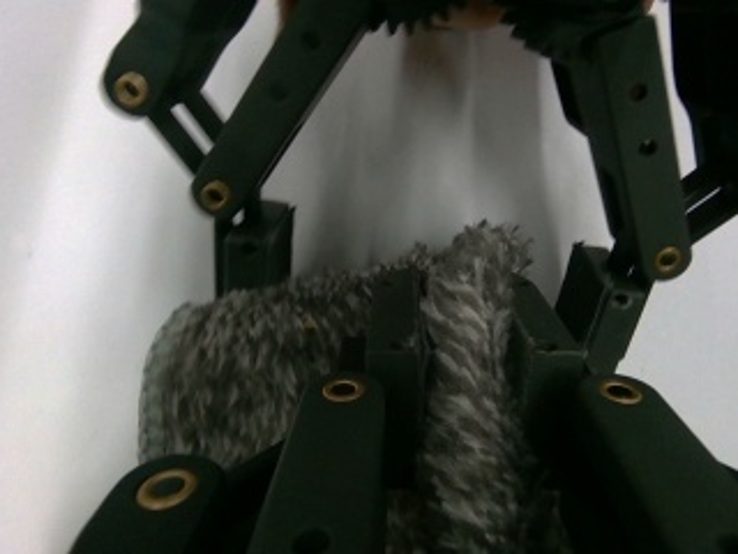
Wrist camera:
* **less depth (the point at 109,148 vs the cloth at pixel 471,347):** the cloth at pixel 471,347
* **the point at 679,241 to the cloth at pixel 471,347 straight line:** 51 millimeters
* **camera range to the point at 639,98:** 84 millimeters
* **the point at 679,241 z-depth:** 92 millimeters
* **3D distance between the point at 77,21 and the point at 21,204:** 60 millimeters
